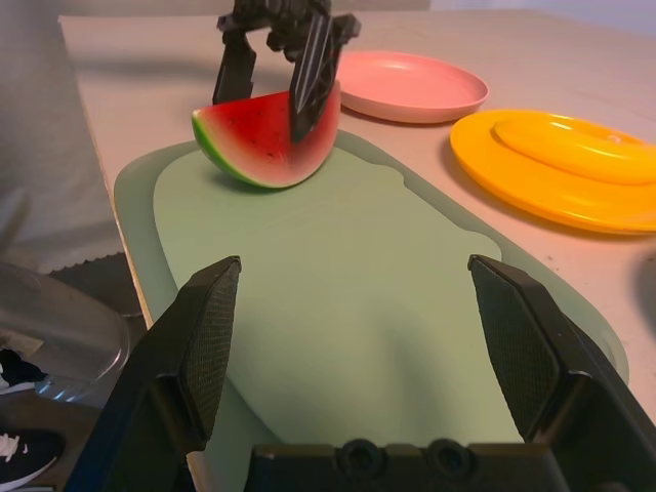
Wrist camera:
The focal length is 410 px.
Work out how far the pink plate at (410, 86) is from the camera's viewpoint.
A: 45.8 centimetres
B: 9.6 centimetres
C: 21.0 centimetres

A

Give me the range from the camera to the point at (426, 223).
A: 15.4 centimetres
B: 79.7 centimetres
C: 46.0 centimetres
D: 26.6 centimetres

D

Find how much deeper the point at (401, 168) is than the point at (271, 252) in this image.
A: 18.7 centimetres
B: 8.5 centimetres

B

